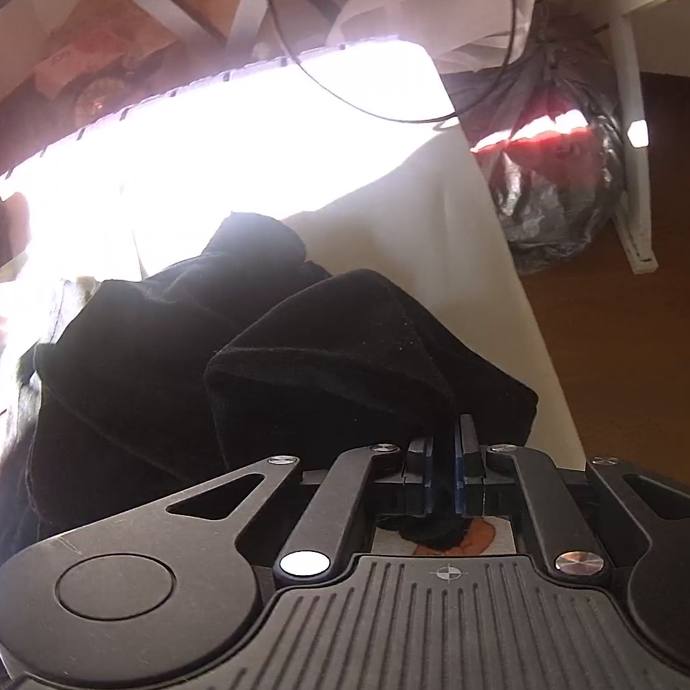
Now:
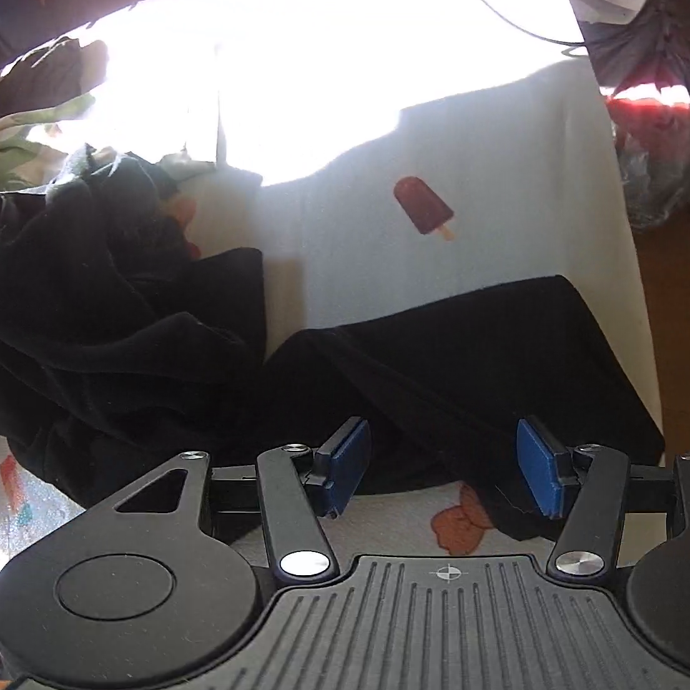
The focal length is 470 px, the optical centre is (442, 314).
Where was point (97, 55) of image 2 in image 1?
[19, 210]
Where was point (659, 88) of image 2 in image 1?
[554, 119]
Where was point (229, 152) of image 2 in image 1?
hidden
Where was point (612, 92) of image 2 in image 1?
[509, 134]
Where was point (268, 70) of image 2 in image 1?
[171, 208]
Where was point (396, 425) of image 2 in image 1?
hidden
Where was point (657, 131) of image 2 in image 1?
[560, 161]
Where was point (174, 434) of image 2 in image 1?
hidden
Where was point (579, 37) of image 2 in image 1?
[449, 108]
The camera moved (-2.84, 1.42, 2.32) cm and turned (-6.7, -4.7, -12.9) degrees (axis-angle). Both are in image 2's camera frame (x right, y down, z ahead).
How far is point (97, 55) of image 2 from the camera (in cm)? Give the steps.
In image 1: (19, 210)
Lens distortion: too large to triangulate
Depth by eye ≈ 27.8 cm
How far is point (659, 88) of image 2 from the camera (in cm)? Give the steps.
In image 1: (554, 119)
Lens distortion: too large to triangulate
Depth by eye ≈ 59.6 cm
